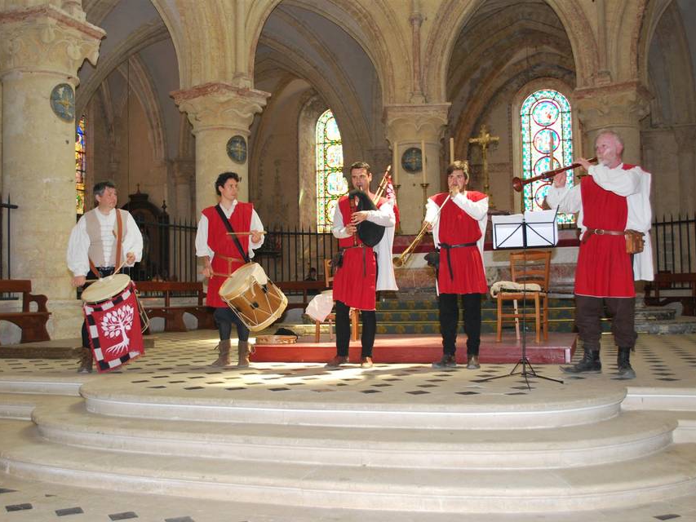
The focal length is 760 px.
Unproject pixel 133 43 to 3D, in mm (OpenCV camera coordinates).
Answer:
(-5353, -5423, 18762)

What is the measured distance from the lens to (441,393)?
210 inches

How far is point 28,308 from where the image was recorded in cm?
1048

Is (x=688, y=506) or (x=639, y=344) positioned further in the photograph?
(x=639, y=344)

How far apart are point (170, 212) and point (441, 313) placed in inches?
698

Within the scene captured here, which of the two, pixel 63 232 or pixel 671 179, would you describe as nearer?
pixel 63 232

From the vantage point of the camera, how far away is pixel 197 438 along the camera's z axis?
184 inches

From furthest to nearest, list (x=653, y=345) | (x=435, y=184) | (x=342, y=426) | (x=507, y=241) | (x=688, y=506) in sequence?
(x=435, y=184) → (x=653, y=345) → (x=507, y=241) → (x=342, y=426) → (x=688, y=506)

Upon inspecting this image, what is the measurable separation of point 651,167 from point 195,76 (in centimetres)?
1299

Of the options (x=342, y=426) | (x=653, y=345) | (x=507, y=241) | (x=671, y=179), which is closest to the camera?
(x=342, y=426)

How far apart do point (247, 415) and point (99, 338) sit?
7.77 feet

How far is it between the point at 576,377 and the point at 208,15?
35.9 feet

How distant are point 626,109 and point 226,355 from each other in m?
10.6

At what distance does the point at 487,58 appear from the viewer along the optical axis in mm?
23571

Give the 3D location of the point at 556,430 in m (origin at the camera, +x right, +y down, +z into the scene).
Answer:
(1.27, 1.03, 4.64)

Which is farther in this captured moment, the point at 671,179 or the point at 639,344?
the point at 671,179

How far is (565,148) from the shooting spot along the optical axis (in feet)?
80.1

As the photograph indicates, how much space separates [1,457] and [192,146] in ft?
63.8

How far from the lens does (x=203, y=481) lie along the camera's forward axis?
4242 mm

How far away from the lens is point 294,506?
4004 mm

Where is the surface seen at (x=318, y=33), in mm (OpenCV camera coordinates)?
(-784, -6057, 20131)

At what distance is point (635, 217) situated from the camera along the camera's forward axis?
6.23 metres

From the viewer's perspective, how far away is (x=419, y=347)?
7.68 meters
